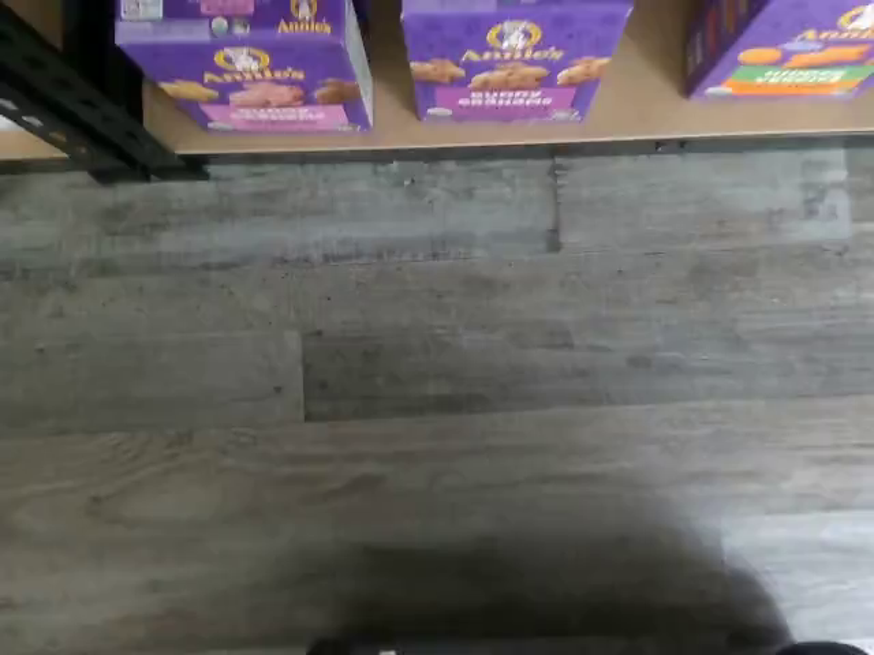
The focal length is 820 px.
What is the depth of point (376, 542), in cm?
73.4
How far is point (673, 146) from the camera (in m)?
0.723
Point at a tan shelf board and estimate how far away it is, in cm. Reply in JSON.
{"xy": [638, 103], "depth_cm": 69.1}
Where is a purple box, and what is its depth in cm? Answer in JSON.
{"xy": [489, 60], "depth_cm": 55.9}
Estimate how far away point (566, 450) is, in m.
0.737
